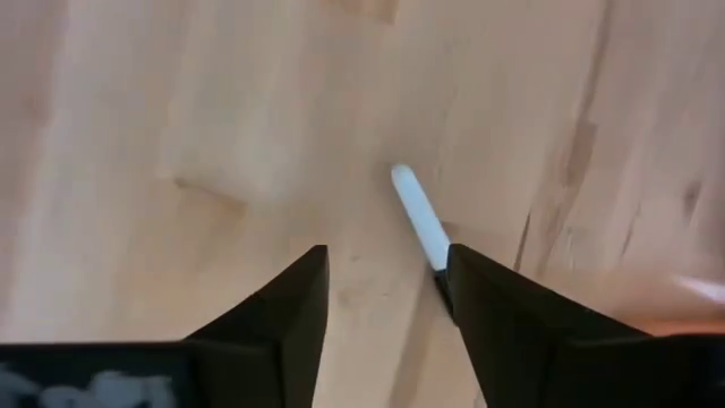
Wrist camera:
On which side, left or right, of the fingers is the white marker located at <419, 209>? Tell me briefly.

Right, judging by the image.

how far is the white marker located at <419, 209> in front of gripper along the direction its pointing
[meters] Tell me briefly.

The white marker located at <419, 209> is 0.064 m ahead.

